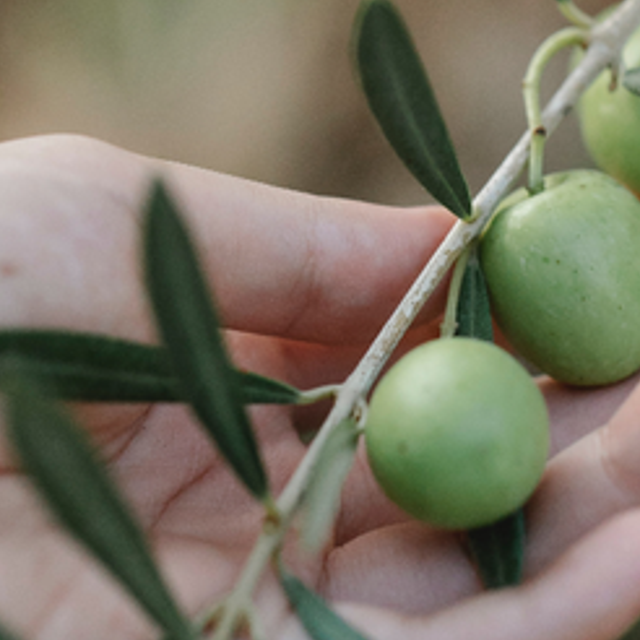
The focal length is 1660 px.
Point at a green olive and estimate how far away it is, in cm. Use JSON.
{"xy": [578, 277], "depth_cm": 19.4}
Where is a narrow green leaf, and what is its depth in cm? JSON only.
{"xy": [84, 368], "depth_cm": 17.4}
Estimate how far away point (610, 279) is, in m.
0.195
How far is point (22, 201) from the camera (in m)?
0.203
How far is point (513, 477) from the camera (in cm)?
17.8
